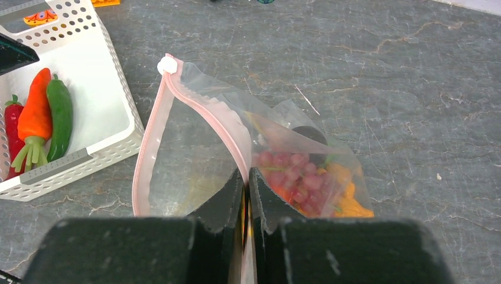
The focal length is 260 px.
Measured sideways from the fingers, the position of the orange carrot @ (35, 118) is 12.5 inches to the left.
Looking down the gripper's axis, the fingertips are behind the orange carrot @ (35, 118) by 7.3 inches.
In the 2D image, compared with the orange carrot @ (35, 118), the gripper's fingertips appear lower.
